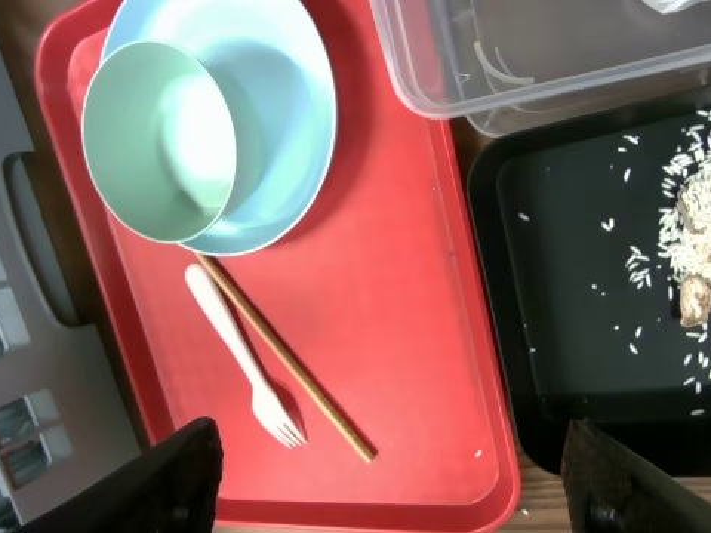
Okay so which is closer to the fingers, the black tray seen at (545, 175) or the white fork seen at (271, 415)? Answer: the black tray
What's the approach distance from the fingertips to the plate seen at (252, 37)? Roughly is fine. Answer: about 26 cm
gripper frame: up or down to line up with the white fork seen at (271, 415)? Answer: down
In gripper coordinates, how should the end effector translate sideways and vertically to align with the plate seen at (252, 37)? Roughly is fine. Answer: 9 cm to the left, 8 cm up
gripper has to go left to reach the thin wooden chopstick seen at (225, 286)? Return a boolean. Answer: true
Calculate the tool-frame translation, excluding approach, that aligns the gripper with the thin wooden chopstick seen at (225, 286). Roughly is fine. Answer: 12 cm to the left, 9 cm down
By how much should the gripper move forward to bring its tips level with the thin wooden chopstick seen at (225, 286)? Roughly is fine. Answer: about 24 cm
